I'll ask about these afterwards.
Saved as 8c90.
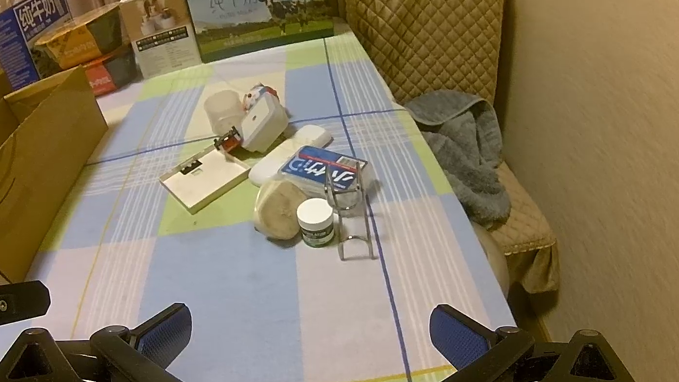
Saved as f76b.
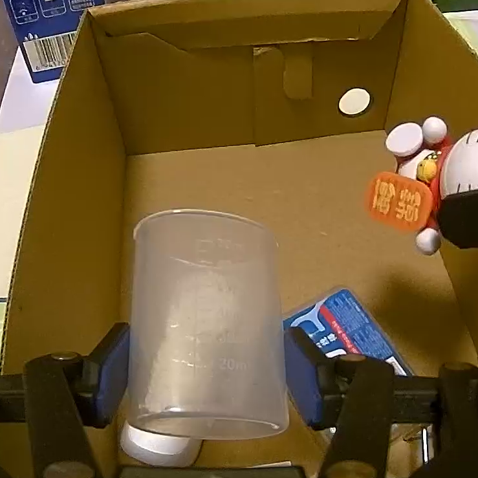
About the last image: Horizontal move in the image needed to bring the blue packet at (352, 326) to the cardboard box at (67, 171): left.
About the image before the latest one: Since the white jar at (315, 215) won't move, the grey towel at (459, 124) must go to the left in the image to meet it.
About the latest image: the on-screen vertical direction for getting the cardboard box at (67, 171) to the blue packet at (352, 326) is down
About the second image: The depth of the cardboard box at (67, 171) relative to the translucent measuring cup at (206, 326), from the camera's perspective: farther.
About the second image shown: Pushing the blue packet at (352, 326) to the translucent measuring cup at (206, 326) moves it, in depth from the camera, closer
